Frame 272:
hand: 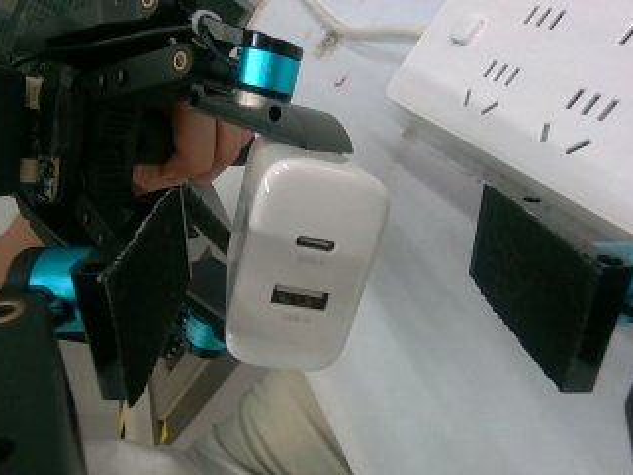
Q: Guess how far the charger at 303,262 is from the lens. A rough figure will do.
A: 3 inches
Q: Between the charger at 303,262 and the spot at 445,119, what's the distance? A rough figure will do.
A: 5 inches
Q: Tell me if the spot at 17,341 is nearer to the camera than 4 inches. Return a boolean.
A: true
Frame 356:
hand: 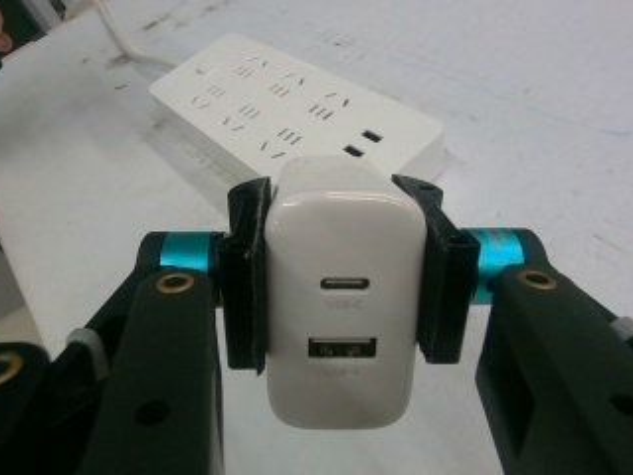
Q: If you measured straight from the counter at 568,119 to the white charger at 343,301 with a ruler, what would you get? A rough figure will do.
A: 9 inches
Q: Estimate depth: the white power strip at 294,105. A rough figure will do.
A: 11 inches
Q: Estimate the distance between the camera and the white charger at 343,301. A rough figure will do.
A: 4 inches
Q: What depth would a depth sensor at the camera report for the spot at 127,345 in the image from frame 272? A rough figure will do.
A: 3 inches
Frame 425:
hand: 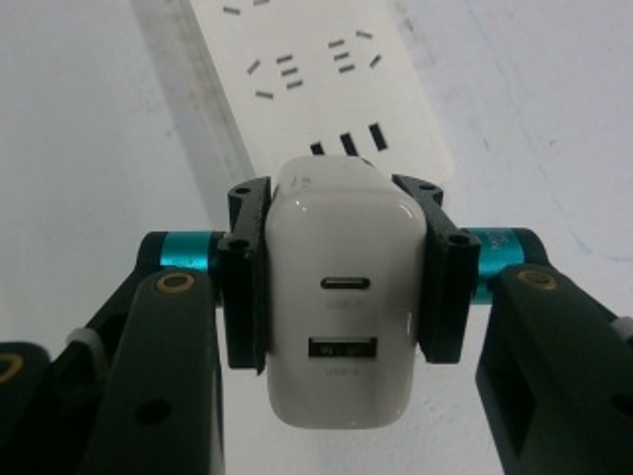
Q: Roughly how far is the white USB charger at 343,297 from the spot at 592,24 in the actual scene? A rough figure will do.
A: 10 inches
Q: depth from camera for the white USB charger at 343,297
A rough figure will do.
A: 4 inches
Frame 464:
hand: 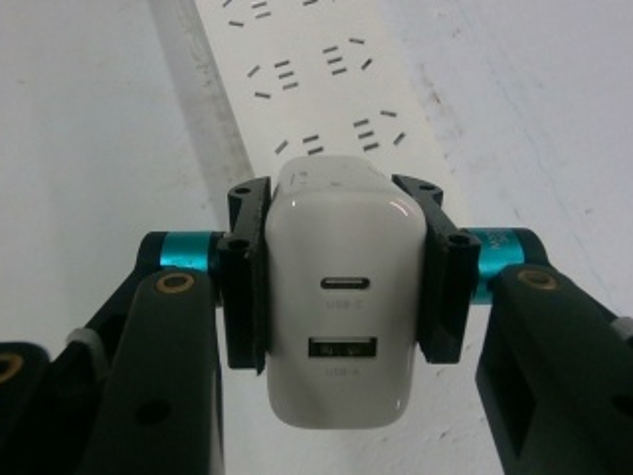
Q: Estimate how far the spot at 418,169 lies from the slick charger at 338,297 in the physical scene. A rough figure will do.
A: 5 inches
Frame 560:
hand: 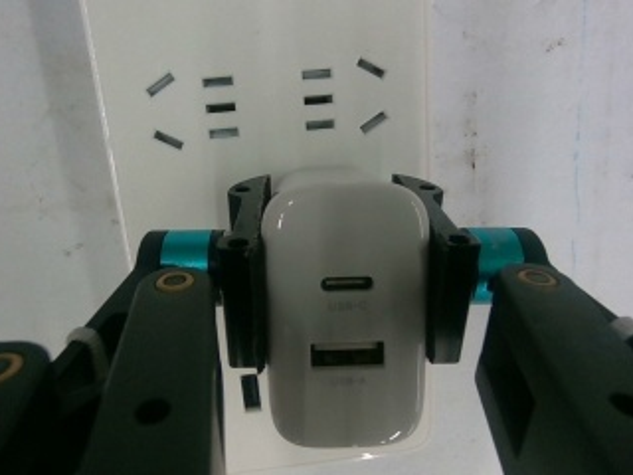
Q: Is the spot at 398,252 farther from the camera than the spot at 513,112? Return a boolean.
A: false
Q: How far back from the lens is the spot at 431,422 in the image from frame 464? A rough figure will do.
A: 8 inches
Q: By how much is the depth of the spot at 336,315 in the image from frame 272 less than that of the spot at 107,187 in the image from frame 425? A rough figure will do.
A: 4 inches
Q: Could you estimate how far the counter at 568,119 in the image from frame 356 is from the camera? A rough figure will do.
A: 10 inches
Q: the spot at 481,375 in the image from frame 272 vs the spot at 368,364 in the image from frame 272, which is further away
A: the spot at 368,364 in the image from frame 272
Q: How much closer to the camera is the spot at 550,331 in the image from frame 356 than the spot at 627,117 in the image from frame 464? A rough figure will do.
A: 7 inches
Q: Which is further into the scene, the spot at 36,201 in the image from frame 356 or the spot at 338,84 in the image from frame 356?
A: the spot at 36,201 in the image from frame 356
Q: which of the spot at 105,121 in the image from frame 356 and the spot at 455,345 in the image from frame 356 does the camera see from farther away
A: the spot at 105,121 in the image from frame 356
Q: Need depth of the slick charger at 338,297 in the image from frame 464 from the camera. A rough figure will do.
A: 4 inches
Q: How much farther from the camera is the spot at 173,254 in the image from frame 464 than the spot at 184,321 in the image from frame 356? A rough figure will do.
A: 1 inch
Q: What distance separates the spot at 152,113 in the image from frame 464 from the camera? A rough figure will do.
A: 9 inches
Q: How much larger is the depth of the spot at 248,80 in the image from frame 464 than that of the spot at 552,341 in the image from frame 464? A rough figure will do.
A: 6 inches
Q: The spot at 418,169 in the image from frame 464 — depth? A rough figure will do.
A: 8 inches
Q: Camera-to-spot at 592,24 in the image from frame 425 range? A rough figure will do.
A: 10 inches
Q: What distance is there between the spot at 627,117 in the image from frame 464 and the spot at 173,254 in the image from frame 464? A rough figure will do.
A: 11 inches
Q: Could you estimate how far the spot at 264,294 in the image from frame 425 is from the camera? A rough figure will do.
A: 4 inches
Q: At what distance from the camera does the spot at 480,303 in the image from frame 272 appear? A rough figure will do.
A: 7 inches
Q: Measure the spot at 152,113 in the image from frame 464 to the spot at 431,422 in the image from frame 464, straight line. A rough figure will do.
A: 8 inches
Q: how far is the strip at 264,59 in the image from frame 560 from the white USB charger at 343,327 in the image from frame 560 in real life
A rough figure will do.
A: 3 inches
